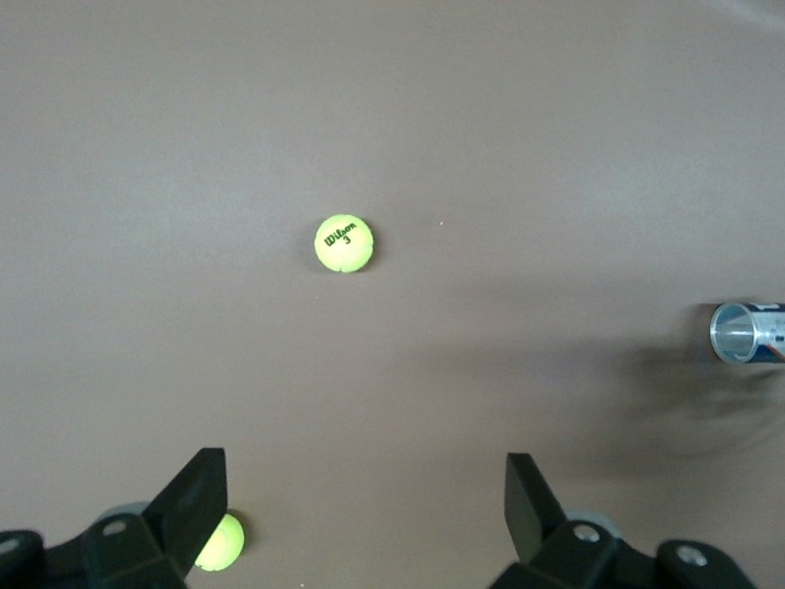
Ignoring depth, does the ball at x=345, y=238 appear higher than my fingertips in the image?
yes
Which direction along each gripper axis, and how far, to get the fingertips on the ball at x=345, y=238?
4.8 centimeters left; 9.8 centimeters up; 38.7 centimeters forward
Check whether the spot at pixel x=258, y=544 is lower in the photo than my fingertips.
yes
